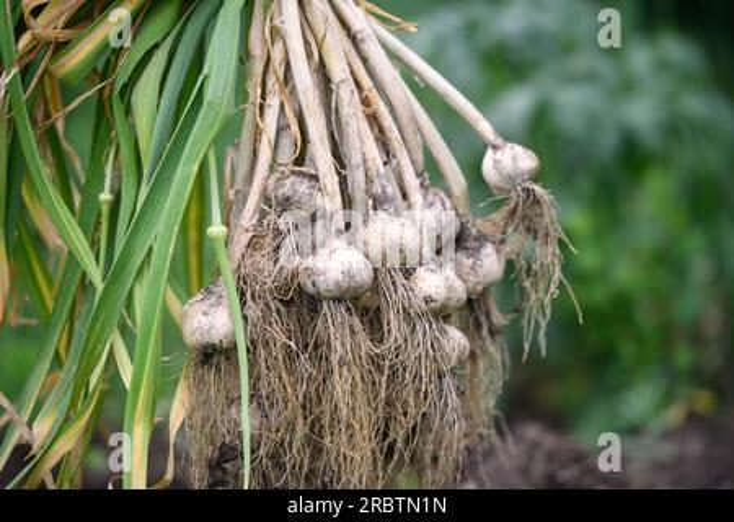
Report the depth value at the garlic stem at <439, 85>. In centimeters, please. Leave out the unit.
119.8

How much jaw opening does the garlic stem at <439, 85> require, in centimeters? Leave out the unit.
1.2

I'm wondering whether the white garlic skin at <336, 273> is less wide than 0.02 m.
no

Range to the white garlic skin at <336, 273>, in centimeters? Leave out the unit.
106.6

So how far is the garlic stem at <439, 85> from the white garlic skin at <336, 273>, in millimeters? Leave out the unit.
203

